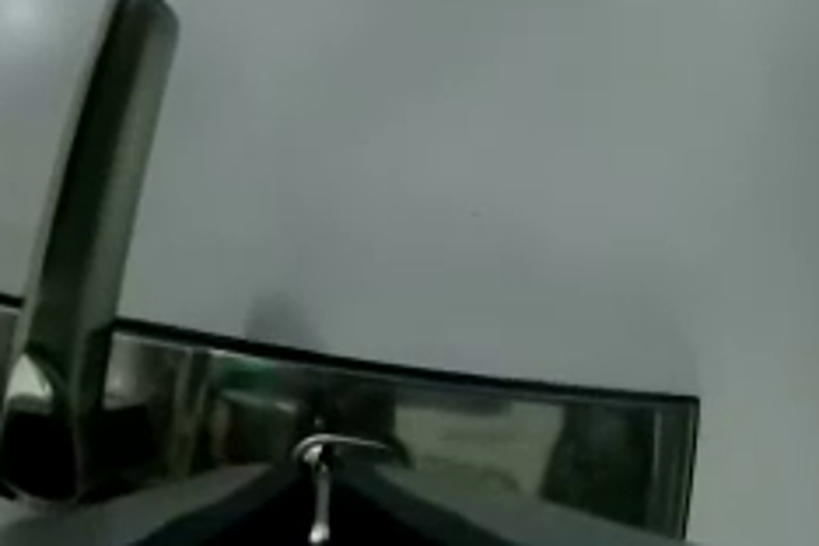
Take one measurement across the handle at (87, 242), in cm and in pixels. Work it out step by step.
Real size ≈ 2.2 cm
Edge pixels: (39, 234), (129, 250)
Size in the image = sqrt((129 - 39)^2 + (250 - 234)^2) = 91 px
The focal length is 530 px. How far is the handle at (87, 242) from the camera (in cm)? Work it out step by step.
Depth = focal length * real size / size in the image = 530 * 2.2 / 91 = 12.8 cm
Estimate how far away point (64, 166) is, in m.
0.118
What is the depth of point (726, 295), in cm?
18.1
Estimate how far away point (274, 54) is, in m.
0.202
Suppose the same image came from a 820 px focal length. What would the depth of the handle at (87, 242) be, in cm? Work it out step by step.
Depth = focal length * real size / size in the image = 820 * 2.2 / 91 = 19.8 cm
